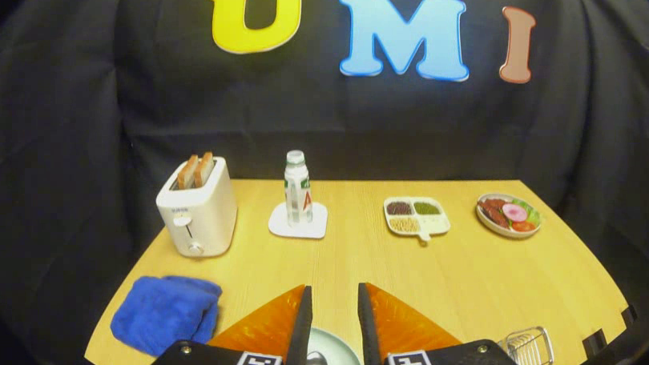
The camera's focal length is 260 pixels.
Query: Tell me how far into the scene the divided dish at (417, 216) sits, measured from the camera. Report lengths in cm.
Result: 66.5
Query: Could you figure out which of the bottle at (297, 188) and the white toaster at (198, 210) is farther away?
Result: bottle
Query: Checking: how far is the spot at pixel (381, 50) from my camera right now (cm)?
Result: 63.3
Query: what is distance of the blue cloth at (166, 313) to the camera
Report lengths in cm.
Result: 29.9
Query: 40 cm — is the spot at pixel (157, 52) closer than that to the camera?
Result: Nope
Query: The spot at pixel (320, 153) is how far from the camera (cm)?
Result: 82.2
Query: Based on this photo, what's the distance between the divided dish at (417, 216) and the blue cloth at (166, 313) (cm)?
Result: 62.5
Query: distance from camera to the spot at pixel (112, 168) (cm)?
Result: 66.8
